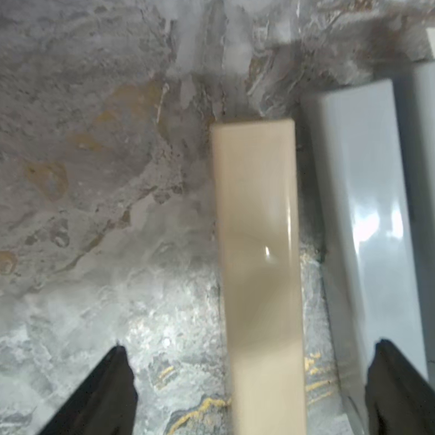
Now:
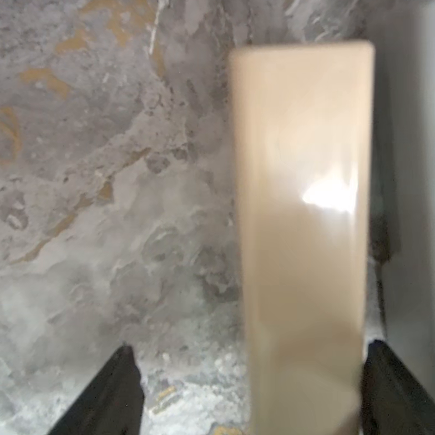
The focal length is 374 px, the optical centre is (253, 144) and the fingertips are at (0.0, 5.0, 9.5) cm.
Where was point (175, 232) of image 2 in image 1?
[174, 246]
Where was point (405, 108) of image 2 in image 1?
[320, 160]
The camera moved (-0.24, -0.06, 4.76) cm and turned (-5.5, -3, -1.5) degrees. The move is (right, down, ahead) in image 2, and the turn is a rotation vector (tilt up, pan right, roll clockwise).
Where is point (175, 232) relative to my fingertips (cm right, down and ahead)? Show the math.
In image 1: (174, 246)
Lens distortion: small, but non-square pixels can throw off triangulation
Estimated depth ≈ 10.5 cm
Right of the camera ≈ -2.2 cm
Down from the camera ≈ 2.3 cm
From the fingertips = (right, down, depth) - fingertips = (-2.2, 2.3, 10.5) - (0.0, 5.0, 9.5) = (-2.2, -2.7, 1.0) cm
Between the fingers? no
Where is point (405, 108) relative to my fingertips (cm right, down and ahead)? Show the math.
In image 1: (320, 160)
Lens distortion: small
Without the rotation = (320, 160) rotated by (5.5, 3, 1.5) degrees = (340, 126)
Disparity in x = 340 - 405 = -65 px
Pixels from centre = 340 - 253 = 87 px
Depth = (focal length * move right - pixels from centre * move ahead) / disparity = (374 * (-0.24) - 87 * 4.76) / (-65) = (-89.76 - 414.12) / (-65) = -503.88 / (-65) = 7.8 cm
Right of the camera = (x - centre x) * depth / focal length = (405 - 253) * 7.8 / 374 = 3.2 cm
Down from the camera = (y - centre y) * depth / focal length = (108 - 144) * 7.8 / 374 = -0.8 cm
From the fingertips = (right, down, depth) - fingertips = (3.2, -0.8, 7.8) - (0.0, 5.0, 9.5) = (3.2, -5.8, -1.7) cm
Between the fingers? no
